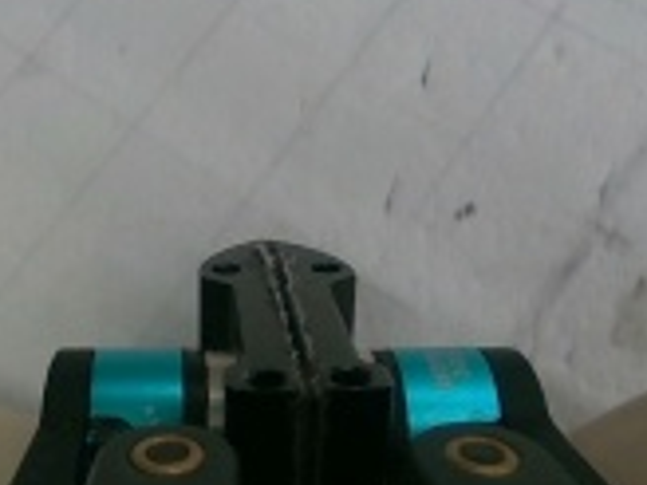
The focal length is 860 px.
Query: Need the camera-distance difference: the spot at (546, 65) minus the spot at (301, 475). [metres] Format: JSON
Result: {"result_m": 0.054}
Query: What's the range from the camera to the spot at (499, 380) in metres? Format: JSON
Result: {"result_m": 0.081}
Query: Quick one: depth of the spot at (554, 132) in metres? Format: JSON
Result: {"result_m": 0.124}
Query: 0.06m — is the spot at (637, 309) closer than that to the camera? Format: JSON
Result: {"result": false}
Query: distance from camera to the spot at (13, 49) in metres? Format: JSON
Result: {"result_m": 0.122}
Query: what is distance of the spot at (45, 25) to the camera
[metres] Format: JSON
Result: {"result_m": 0.124}
